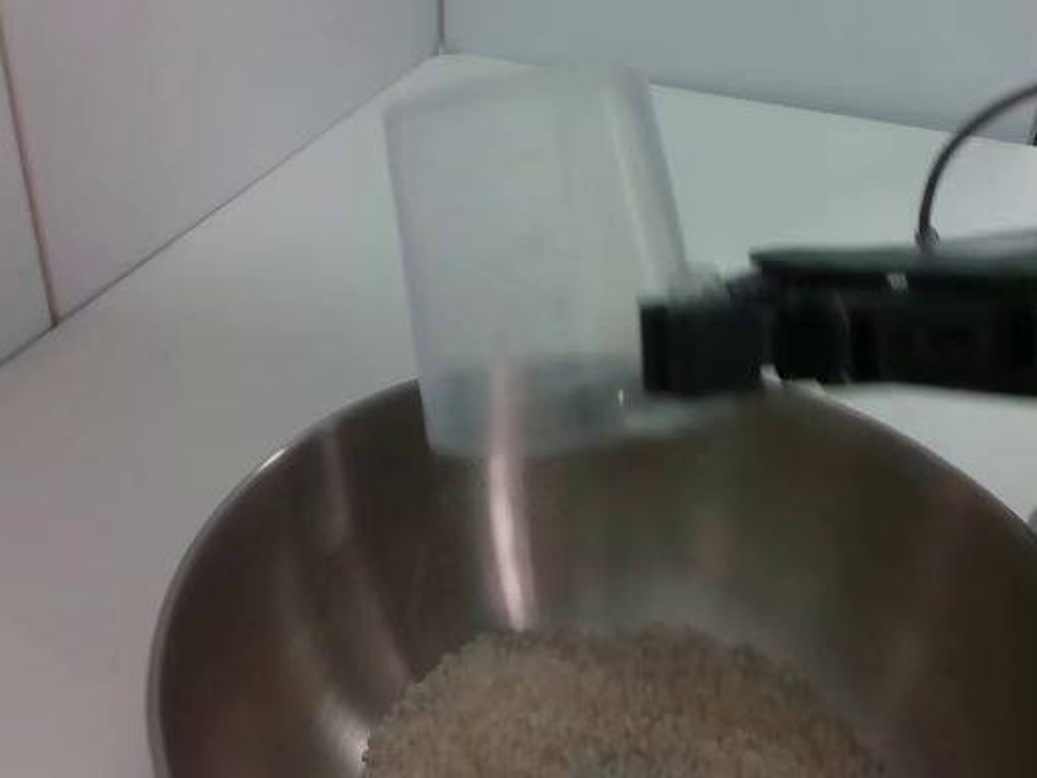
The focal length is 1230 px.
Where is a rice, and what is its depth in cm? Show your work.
Pixel: (619, 706)
Opposite edges: (399, 705), (819, 705)
Span in the image = 819 - 399 = 420 px
Actual span ~ 12.4 cm
Depth = focal length * actual span / span in the image = 1230 * 12.4 / 420 = 36.3 cm
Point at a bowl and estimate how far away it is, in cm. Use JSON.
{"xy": [267, 558], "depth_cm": 32.2}
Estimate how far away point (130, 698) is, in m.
0.37
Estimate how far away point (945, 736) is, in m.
0.34
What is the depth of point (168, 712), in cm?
26.2
